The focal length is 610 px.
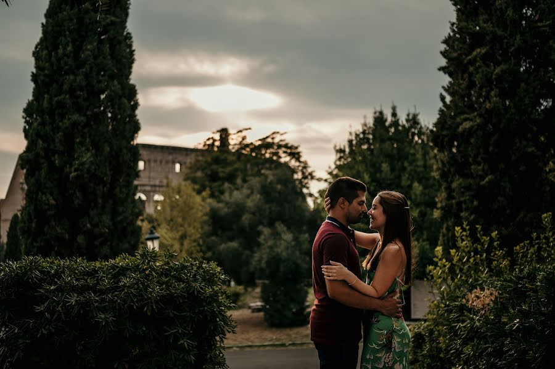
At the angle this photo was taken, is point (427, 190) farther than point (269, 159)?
No

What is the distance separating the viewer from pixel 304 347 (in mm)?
21609

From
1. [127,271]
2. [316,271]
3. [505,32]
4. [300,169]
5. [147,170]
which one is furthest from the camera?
[147,170]

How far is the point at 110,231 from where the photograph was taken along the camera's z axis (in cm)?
1521

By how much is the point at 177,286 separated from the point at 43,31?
37.9 ft

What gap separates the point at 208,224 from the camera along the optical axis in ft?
104

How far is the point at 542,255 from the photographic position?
7.75m

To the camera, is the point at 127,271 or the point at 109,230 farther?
the point at 109,230

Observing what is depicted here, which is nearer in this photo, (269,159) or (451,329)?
(451,329)

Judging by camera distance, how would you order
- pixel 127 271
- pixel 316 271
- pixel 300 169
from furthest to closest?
pixel 300 169 → pixel 127 271 → pixel 316 271

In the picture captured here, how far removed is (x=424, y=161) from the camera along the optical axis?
24.5 meters

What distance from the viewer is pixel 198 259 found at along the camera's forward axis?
24.1 ft

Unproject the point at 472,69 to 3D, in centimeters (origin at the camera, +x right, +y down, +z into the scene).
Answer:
(434, -256, 1364)

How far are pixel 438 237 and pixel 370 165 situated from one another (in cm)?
413

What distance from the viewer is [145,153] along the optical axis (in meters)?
69.2

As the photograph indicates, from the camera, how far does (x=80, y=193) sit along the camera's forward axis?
1489cm

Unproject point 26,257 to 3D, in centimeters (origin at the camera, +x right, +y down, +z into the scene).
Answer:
(-286, 83, 696)

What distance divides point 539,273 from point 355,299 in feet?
7.39

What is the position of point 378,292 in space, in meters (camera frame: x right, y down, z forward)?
(0.83, 0.88, 5.00)

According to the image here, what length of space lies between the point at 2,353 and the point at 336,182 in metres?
3.83

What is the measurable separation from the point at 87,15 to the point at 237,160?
110ft

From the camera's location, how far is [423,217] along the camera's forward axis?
903 inches

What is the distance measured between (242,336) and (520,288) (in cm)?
1995
